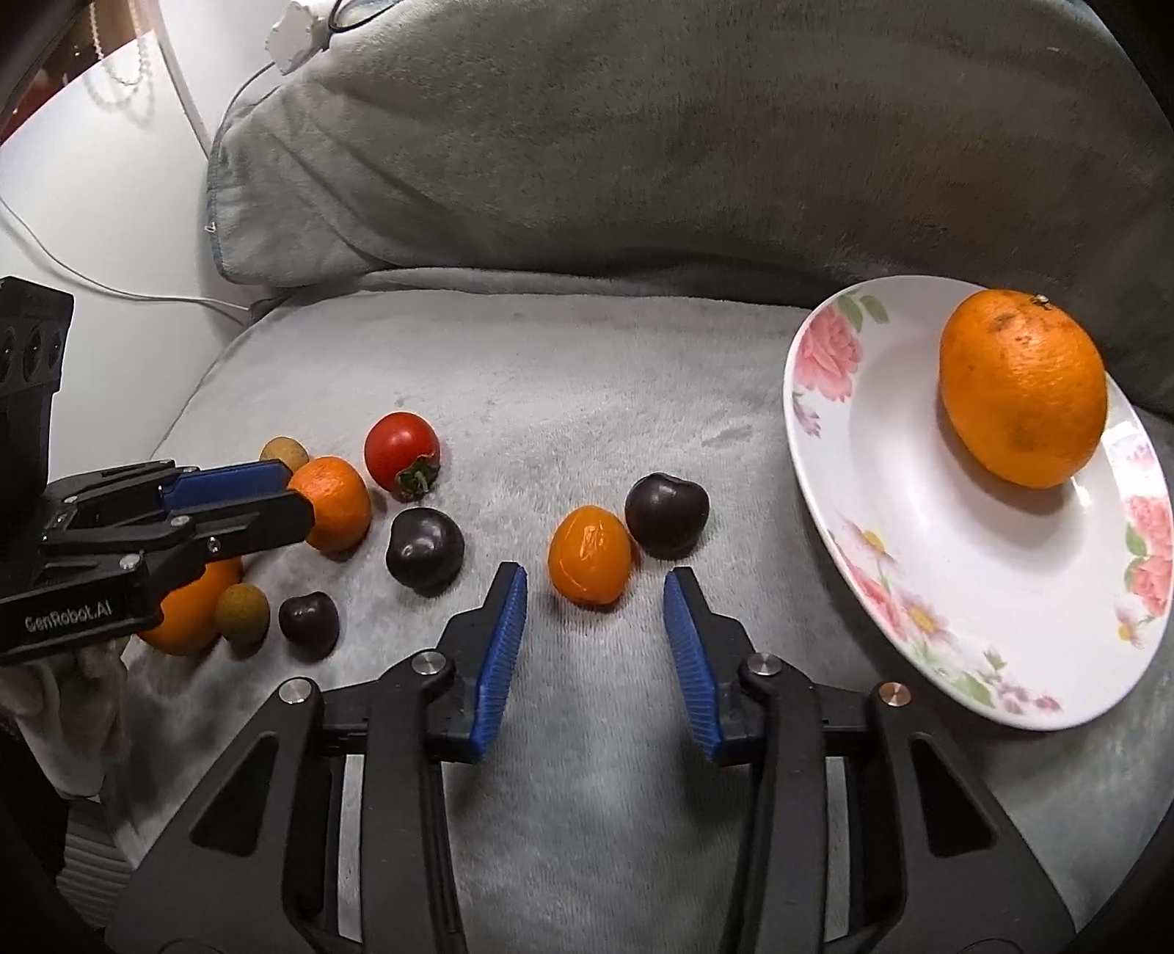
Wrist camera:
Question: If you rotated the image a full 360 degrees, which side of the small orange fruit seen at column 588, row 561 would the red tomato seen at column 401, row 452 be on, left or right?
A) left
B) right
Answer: A)

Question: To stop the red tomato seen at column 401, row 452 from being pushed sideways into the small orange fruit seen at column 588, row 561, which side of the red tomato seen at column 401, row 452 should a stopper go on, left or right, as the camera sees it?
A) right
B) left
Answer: A)

